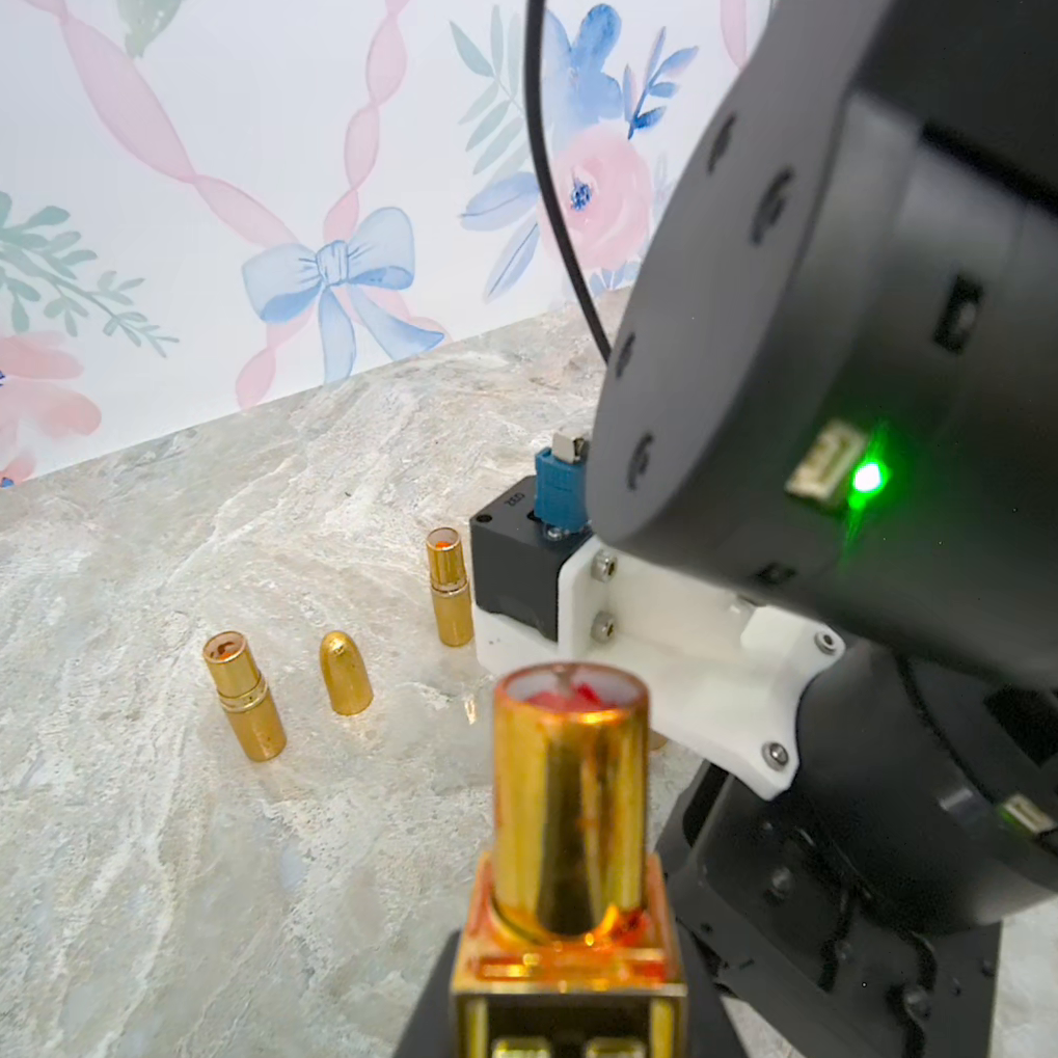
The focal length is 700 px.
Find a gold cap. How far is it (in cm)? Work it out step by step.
Location: (345, 672)
Edges: (333, 632), (356, 713)
Size in pixels = √((356 − 333)² + (713 − 632)²) = 84 px
True size ≈ 4.0 cm
Distance from the camera = focal length × true size ÷ size in pixels = 700 × 4.0 ÷ 84 = 33.3 cm
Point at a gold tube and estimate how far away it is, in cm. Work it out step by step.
Location: (566, 711)
Edges: (495, 801), (646, 804)
Size in pixels = √((646 − 495)² + (804 − 801)²) = 151 px
True size ≈ 1.6 cm
Distance from the camera = focal length × true size ÷ size in pixels = 700 × 1.6 ÷ 151 = 7.4 cm
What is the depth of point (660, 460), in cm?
7.9
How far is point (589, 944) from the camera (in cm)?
7.0
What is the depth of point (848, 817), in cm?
13.8
